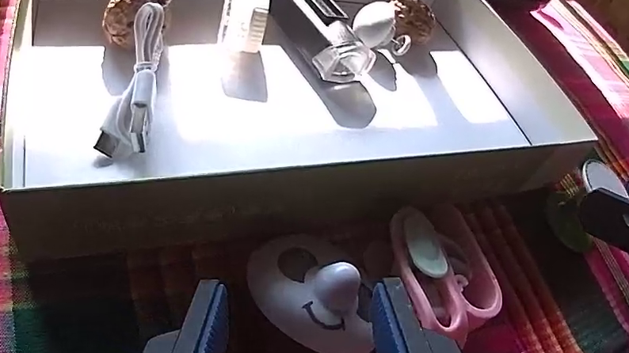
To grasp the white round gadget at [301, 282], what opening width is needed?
roughly 28 millimeters
